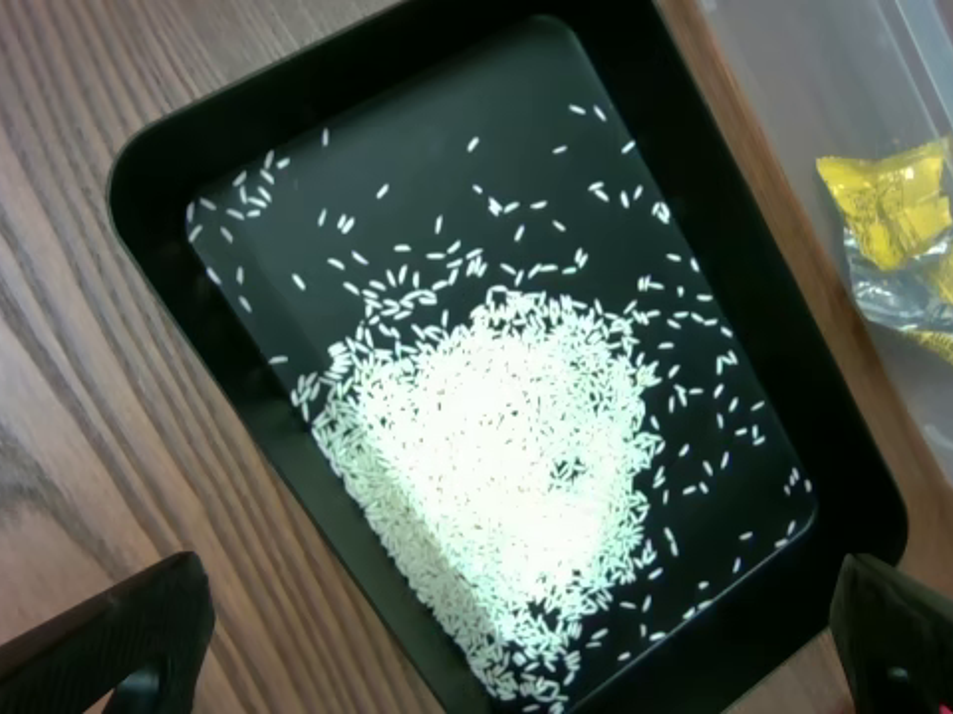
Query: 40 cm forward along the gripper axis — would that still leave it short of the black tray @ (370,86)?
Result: No
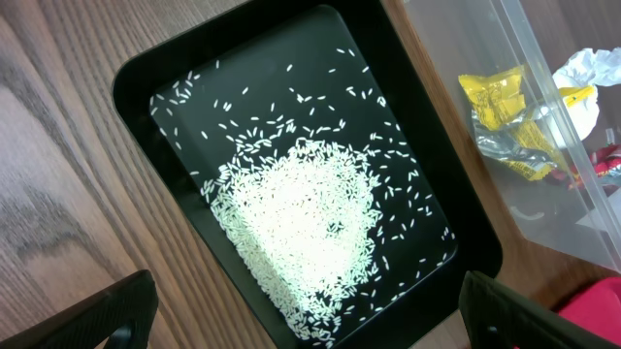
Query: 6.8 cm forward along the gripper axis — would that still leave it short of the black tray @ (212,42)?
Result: Yes
